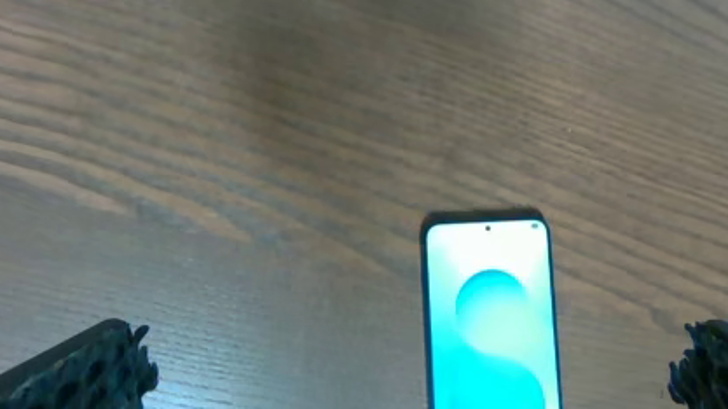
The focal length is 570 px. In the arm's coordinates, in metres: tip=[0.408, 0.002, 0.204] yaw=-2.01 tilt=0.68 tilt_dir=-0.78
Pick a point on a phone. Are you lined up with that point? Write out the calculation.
Phone: pixel (494, 387)
Going straight down, the gripper lands at: (296, 288)
Offset right in the image: about 0.107 m
Offset up in the image: about -0.050 m
Image right, in the arm's axes = (cos(yaw), sin(yaw)) = (cos(-2.01), sin(-2.01)) = (-0.425, -0.905)
Image up, in the arm's axes = (-sin(yaw), cos(yaw)) = (0.905, -0.425)
Move = offset right * image right + offset up * image up = 0.107 * (-0.425, -0.905) + (-0.050) * (0.905, -0.425) = (-0.091, -0.076) m
Goal = tip + move = (0.408, 0.002) + (-0.091, -0.076) = (0.317, -0.074) m
Length of the move = sqrt((-0.091)^2 + (-0.076)^2) = 0.119 m
Lined up (within 0.02 m)? 0.119 >= 0.02, so no
